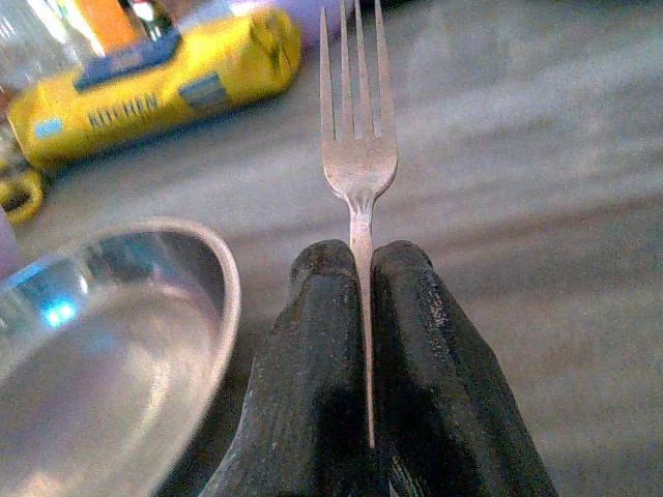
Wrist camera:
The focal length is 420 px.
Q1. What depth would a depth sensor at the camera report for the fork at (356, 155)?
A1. Looks like 12.5 centimetres.

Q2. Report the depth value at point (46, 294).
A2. Its depth is about 19.7 centimetres.

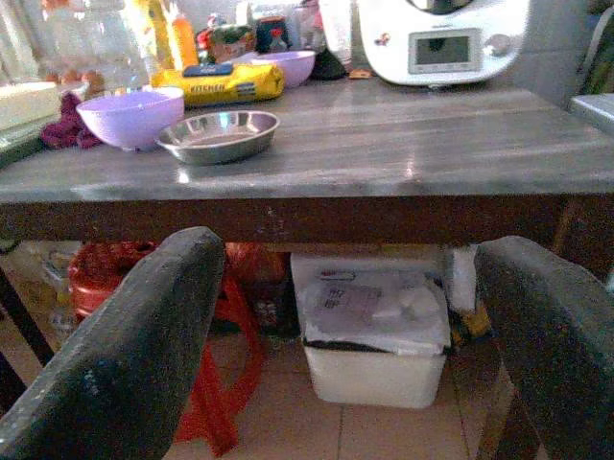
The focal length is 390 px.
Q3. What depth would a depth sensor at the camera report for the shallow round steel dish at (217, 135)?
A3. Looks like 54.7 centimetres.

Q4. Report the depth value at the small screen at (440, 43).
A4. Its depth is about 68.1 centimetres.

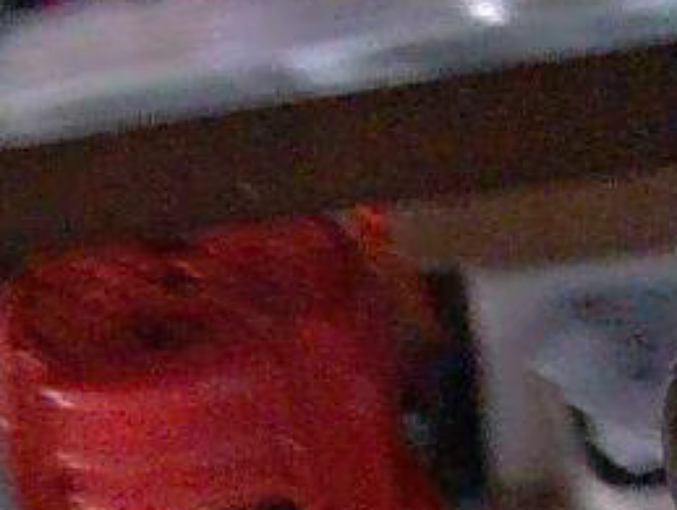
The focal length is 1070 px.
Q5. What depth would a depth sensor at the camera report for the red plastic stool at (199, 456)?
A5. Looks like 73.5 centimetres.

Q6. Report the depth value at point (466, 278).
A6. Its depth is about 109.9 centimetres.

